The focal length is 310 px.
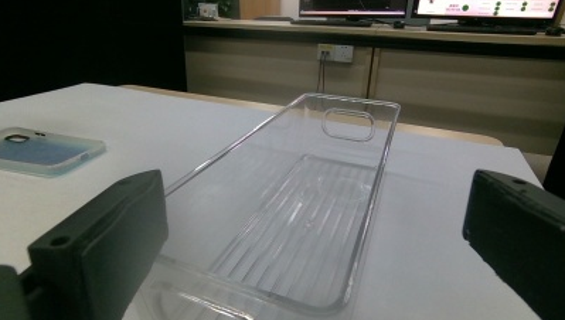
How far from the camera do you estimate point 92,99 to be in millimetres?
556

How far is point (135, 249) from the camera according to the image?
2.84 inches

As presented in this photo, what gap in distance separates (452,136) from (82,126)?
0.554m

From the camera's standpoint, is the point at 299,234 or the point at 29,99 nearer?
the point at 299,234

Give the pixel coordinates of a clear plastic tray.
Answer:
(354, 123)

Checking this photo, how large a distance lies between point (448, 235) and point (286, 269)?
13.0 cm

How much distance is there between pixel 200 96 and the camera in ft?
2.153

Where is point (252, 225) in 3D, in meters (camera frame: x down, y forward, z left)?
(0.052, 0.245, 0.023)

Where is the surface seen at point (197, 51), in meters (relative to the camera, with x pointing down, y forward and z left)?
(-0.609, 1.731, 0.476)

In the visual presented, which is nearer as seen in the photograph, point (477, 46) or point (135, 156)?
point (135, 156)

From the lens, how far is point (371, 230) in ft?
0.777

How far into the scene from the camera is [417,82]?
4.650ft

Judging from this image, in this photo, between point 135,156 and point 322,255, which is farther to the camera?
point 135,156

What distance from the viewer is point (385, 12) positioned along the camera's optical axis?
5.323 ft

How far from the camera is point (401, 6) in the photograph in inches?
62.22

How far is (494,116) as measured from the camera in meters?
1.362

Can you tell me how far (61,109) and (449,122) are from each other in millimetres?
1487

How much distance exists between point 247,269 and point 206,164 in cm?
7.8
